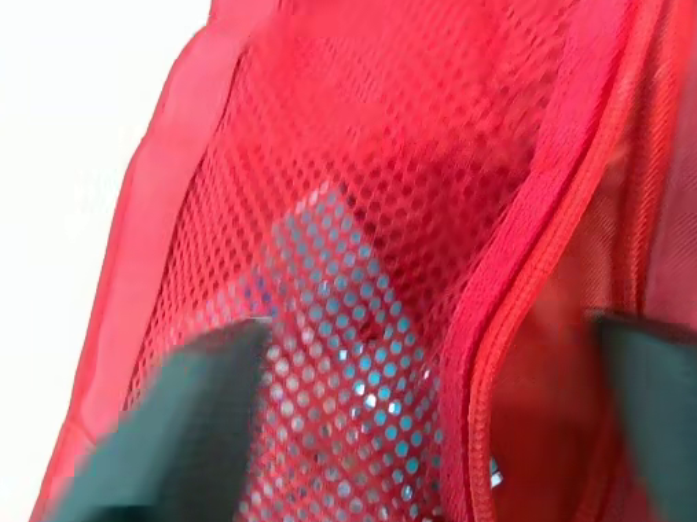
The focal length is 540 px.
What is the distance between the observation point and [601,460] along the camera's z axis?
3.53 inches

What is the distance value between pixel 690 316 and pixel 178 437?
84 mm

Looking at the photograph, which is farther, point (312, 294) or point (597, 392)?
point (312, 294)

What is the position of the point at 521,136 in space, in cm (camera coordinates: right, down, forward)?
(3.3, -2.4, 10.3)

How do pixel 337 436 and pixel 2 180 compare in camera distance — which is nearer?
pixel 337 436

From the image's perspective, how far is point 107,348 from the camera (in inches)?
6.06

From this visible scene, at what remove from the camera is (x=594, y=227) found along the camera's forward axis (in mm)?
96

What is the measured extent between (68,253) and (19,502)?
3.19 inches

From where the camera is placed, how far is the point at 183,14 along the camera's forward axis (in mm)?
202

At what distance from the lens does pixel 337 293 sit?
0.116 m

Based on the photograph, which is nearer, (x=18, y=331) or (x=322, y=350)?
(x=322, y=350)

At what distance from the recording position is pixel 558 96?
96 millimetres

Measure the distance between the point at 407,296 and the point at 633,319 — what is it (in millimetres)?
42

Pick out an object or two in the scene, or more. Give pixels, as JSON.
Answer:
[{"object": "mesh pocket", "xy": [353, 264]}]

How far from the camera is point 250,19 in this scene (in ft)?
0.540

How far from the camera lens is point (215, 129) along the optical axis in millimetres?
154

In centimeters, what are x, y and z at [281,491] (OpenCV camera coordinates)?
(-1.4, 4.7, 10.8)
